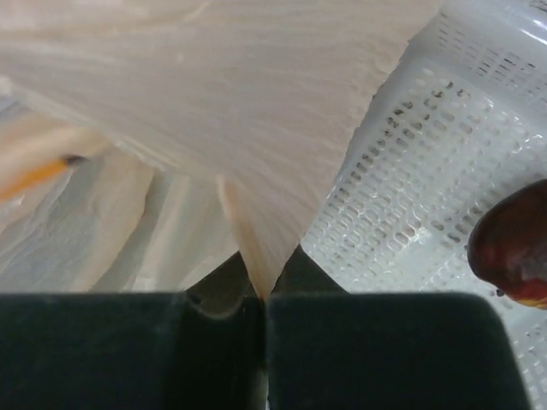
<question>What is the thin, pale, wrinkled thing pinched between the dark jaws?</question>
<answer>Probably a plastic bag</answer>
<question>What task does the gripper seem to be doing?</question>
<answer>Handling a thin plastic bag</answer>
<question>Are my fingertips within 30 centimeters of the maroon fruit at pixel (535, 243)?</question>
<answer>yes</answer>
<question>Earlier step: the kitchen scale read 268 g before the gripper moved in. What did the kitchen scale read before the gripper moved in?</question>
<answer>268 g</answer>
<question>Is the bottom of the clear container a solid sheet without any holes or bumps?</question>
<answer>No, it's patterned</answer>
